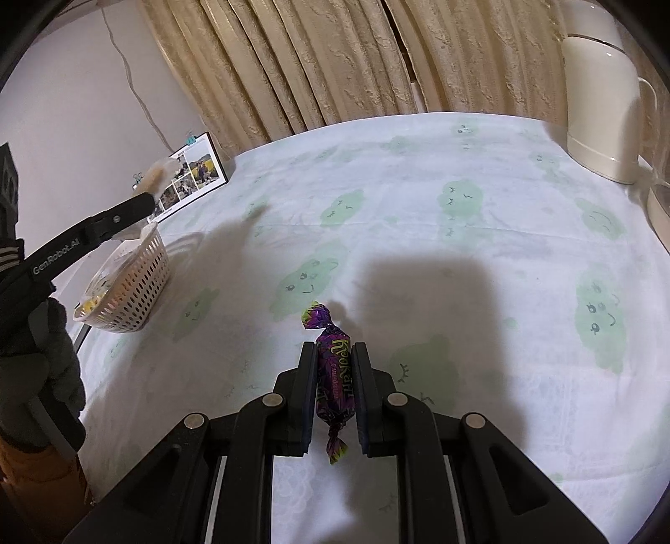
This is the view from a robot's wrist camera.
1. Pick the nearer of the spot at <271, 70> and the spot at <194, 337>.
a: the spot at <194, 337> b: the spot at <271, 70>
a
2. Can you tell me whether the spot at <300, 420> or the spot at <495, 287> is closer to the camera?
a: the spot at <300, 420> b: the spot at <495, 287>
a
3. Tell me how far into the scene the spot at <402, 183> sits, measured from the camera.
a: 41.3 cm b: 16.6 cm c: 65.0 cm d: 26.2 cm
d
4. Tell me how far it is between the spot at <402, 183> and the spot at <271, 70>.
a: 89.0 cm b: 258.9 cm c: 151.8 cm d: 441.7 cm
a
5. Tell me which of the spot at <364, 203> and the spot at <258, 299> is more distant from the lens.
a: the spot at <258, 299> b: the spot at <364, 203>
b
